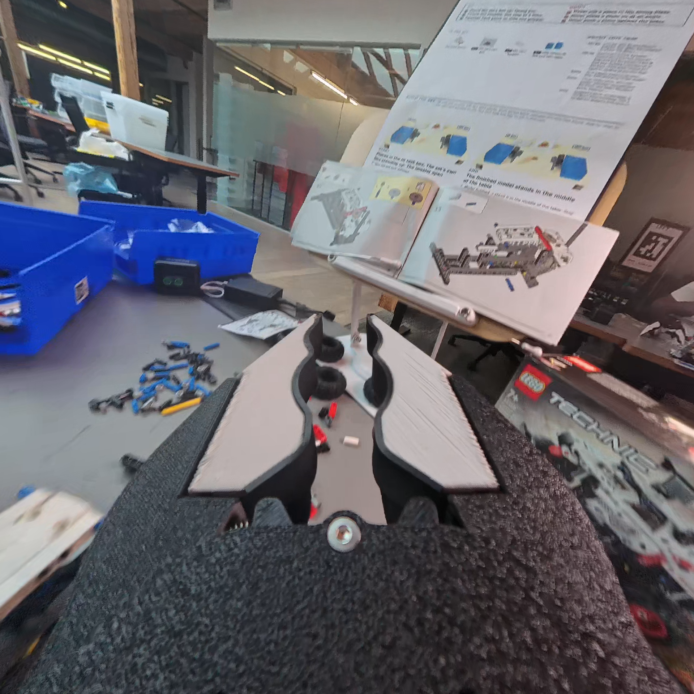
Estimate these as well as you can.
Find the distance between the surface at (170, 211) and the camera. Use centimeters. Tell me briefly.
Answer:
The surface at (170, 211) sits about 71.2 cm away.
Distance of the surface at (367, 422) from the lens (centimeters)? Tell me briefly.
Answer:
About 37.6 cm.
Find which of the surface at (395, 293) and the surface at (357, 590) lies farther from the camera. Tell me briefly.
Answer:
The surface at (395, 293) is more distant.
Quick one: depth of the surface at (73, 133) (centimeters)? Tell me briefly.
Answer:
367.9 cm or so.
If I drew a straight line from the surface at (476, 307) to the surface at (367, 422), how long would it be (centimeters)? Tell me briefly.
Answer:
approx 19.2 cm
Where along the depth axis is the surface at (537, 316), counting from the camera (centimeters)? Tell me briefly.
Answer:
30.7 cm from the camera.
